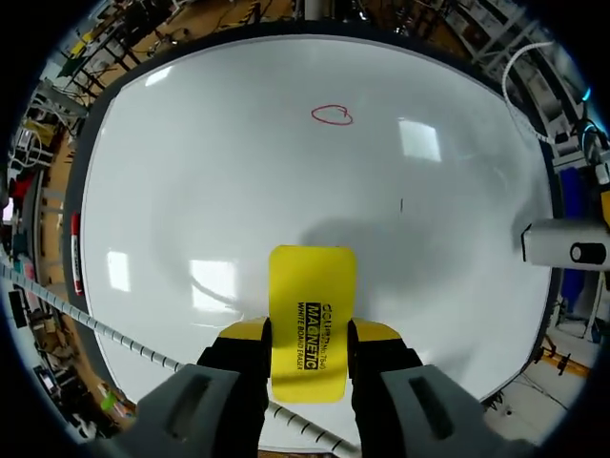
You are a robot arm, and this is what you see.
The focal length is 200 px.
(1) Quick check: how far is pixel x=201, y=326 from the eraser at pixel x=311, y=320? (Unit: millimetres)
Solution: around 133 mm
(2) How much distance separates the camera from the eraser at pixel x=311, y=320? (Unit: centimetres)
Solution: around 9.8 cm
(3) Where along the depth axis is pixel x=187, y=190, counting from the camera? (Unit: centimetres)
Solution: around 16.4 cm
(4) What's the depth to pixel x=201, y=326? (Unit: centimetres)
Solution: around 16.1 cm
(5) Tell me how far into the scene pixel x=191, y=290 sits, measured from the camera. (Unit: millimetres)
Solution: around 162 mm
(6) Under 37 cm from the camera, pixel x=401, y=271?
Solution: yes
